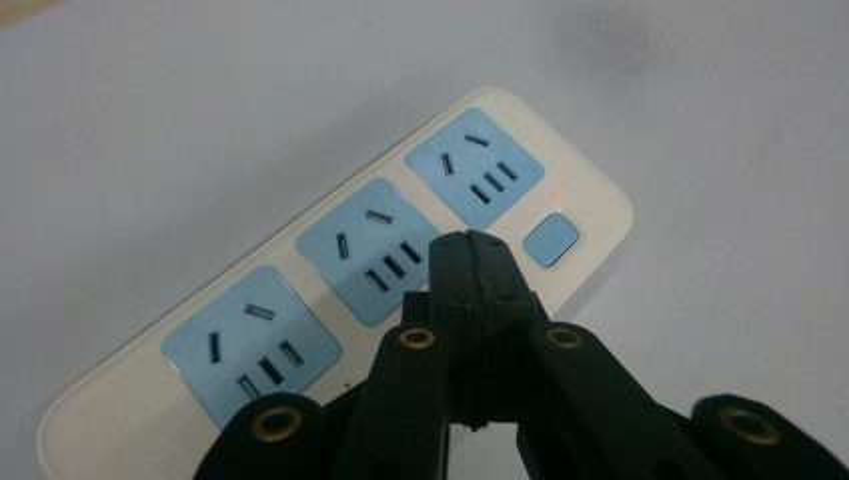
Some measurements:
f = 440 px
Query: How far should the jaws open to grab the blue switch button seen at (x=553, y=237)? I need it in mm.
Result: 11 mm
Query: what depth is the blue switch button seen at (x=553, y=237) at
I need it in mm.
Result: 133 mm
